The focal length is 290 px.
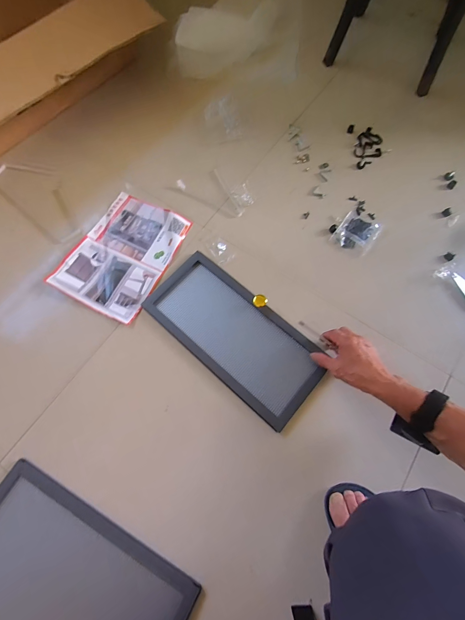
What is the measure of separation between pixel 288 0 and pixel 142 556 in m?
1.491

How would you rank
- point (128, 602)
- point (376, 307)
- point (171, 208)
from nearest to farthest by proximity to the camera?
point (128, 602)
point (376, 307)
point (171, 208)

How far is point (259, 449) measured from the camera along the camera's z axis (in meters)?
0.511

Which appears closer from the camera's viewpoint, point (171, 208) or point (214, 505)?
point (214, 505)

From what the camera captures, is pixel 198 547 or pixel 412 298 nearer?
pixel 198 547

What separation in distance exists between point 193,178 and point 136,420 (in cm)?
56.4

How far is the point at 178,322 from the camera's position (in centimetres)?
58.0

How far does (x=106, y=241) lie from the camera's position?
65.3 cm

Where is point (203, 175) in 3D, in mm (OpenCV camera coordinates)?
(-72, -336, 709)

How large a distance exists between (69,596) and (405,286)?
32.20 inches

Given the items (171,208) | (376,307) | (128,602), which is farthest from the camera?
(171,208)

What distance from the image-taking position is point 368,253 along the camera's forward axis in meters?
0.631

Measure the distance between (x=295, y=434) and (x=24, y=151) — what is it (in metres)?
0.946

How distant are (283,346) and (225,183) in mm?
425

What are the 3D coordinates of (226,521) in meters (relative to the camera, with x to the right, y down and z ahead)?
(-0.009, 0.353, 0.484)

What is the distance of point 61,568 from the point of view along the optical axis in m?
0.459

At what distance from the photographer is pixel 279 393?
526 millimetres

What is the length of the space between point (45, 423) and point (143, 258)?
1.199 ft

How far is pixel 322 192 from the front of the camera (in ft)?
2.256

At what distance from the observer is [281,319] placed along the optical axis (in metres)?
0.581

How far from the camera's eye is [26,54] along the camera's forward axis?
0.638m

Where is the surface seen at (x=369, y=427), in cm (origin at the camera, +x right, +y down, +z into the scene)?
(24.4, 21.0, 50.7)

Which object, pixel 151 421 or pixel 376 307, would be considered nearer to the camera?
pixel 151 421
